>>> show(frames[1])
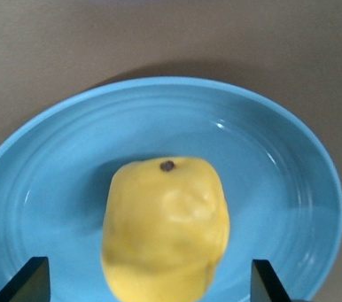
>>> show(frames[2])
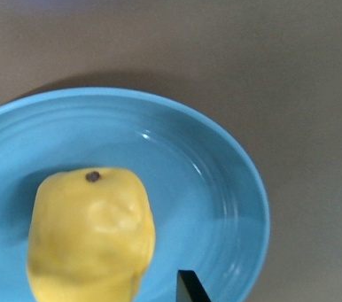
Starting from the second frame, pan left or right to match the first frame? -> left
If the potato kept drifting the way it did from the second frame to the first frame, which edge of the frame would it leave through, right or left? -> right
